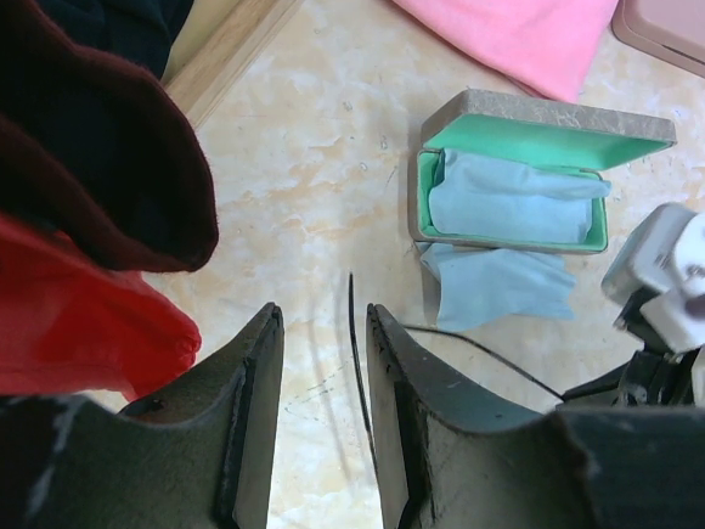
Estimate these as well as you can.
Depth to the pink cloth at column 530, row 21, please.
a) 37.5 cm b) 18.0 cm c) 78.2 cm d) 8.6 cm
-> a
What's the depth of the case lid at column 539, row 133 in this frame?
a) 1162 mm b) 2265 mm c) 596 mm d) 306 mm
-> d
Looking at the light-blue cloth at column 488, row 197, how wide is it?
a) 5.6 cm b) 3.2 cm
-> a
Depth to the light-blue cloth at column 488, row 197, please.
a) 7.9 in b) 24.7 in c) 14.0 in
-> c
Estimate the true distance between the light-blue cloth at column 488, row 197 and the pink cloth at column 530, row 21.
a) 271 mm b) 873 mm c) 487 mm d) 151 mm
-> d
